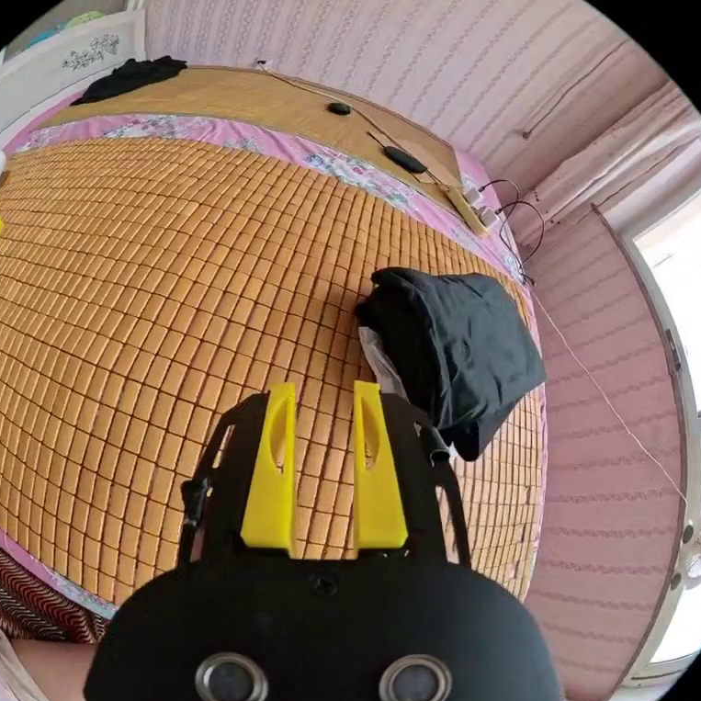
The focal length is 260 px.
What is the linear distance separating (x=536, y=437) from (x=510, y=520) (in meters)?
0.23

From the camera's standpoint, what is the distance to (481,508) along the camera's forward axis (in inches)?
15.63

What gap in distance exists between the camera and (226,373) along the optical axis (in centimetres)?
31.4

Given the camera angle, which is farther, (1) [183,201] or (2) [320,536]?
(1) [183,201]

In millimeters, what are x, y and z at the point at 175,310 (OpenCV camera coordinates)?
(-249, -64, 317)

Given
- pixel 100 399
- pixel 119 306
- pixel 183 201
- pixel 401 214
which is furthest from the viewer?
pixel 401 214

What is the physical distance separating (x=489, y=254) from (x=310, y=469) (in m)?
0.85

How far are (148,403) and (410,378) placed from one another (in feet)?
1.20

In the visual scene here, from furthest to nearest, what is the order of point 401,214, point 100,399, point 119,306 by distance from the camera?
point 401,214 → point 119,306 → point 100,399

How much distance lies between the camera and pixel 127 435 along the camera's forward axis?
228 mm

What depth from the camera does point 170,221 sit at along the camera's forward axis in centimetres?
36.5

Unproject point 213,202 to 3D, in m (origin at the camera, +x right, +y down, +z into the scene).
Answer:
(-0.255, -0.297, 0.416)

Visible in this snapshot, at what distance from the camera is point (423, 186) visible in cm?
78.4

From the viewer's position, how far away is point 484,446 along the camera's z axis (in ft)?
1.10

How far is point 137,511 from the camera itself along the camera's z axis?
0.20 m

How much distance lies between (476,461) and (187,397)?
1.619 feet

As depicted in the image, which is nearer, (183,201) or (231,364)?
(231,364)

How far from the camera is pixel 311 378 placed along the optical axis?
0.36m

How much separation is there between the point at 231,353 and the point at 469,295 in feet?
1.27

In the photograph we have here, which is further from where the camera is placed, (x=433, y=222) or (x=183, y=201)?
(x=433, y=222)

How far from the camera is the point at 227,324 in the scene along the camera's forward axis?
34.2 cm

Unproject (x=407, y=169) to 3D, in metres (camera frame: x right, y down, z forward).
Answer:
(0.213, -0.644, 0.795)

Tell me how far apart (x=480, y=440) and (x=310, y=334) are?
0.29m
